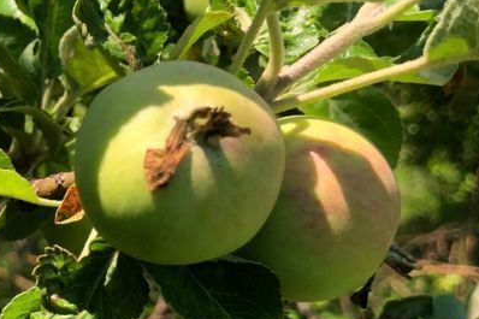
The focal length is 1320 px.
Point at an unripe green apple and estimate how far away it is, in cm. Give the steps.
Location: (177, 163)
Edge pixels: (76, 175), (283, 151)
Span in pixels = sqrt((283 - 76)^2 + (175 - 151)^2) = 208 px
Physical span: about 4.3 cm
Distance = focal length * physical span / span in pixels = 1320 * 4.3 / 208 = 27.3 cm
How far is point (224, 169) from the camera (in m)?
0.269
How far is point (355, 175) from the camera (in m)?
0.294
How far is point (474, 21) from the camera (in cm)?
28.1
